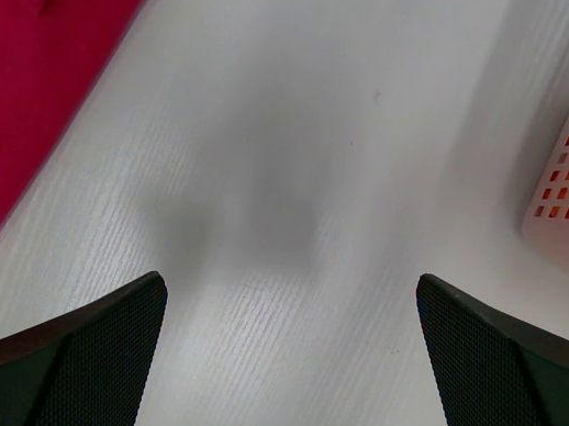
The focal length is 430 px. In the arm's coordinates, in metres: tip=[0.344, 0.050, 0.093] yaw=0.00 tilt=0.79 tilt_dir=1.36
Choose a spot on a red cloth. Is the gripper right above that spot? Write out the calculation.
Red cloth: at (22, 67)
Spot straight below the gripper: (260, 249)
Error right in the image ≈ -0.104 m
Error up in the image ≈ 0.083 m
Image right, in the arm's axes = (cos(yaw), sin(yaw)) = (cos(0.00), sin(0.00)) = (1.000, 0.000)
Image up, in the arm's axes = (-sin(yaw), cos(yaw)) = (0.000, 1.000)
Move = error right × image right + error up × image up = -0.104 × (1.000, 0.000) + 0.083 × (0.000, 1.000) = (-0.104, 0.083) m
Target = tip + move = (0.344, 0.050) + (-0.104, 0.083) = (0.240, 0.133) m
Distance to move = √((-0.104)² + 0.083²) = 0.133 m
Lined up (within 0.02 m)? 0.133 ≥ 0.02, so no
